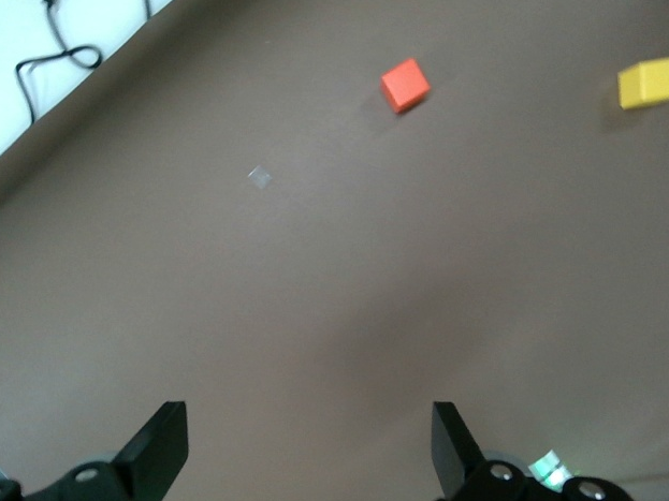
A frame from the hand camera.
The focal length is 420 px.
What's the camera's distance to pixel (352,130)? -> approx. 62.5 cm
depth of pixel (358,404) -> approx. 67.8 cm
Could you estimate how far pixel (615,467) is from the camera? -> approx. 67.1 cm
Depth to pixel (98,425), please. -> approx. 70.4 cm
